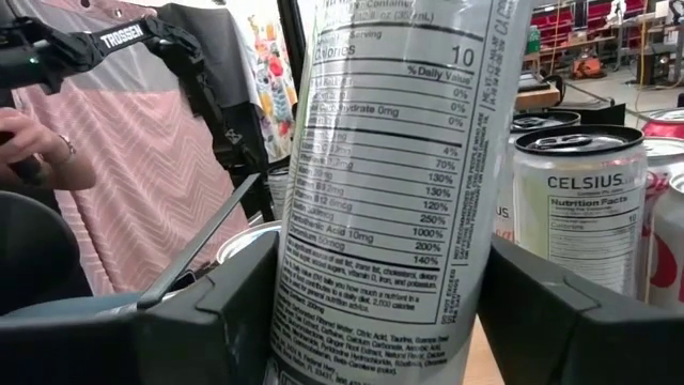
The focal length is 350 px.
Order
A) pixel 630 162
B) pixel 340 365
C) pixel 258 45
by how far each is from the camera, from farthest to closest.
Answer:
pixel 258 45 > pixel 630 162 > pixel 340 365

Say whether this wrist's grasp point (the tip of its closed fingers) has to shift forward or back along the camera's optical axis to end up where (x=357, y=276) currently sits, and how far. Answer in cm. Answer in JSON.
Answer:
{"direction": "back", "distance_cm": 4.1}

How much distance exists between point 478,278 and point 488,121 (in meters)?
0.034

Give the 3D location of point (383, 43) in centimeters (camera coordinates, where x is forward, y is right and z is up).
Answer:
(6.6, 0.8, 2.8)

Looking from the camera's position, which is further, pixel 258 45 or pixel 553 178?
pixel 258 45

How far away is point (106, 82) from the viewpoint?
31.65 inches

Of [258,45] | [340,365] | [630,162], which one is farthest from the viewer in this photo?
[258,45]

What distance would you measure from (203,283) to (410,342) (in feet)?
0.143

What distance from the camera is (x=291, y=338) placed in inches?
2.93

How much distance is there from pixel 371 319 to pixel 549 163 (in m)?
0.143

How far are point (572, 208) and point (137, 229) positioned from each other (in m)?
0.944

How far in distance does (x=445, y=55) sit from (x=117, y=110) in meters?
0.945

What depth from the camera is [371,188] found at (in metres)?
0.067

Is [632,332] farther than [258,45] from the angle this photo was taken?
No

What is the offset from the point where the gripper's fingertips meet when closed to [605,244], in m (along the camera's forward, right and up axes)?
(0.057, 0.118, -0.009)

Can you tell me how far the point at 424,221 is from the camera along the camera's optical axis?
0.220 feet

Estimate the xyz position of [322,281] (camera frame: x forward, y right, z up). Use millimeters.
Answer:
(70, -4, -19)

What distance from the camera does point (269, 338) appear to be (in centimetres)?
8.5

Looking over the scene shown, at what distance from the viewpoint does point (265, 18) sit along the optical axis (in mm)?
1112

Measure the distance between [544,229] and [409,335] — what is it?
142 mm

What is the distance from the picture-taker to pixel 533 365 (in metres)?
0.071

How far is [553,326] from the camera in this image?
6.5cm

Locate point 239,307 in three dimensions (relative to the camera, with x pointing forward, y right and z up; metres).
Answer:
(0.070, -0.020, -0.024)

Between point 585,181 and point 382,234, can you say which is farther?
point 585,181

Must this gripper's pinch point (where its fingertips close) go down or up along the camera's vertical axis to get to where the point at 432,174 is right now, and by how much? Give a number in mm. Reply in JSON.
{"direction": "up", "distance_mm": 21}

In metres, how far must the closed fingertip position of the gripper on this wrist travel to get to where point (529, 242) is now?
0.120

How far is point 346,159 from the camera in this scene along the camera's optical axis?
0.069 m
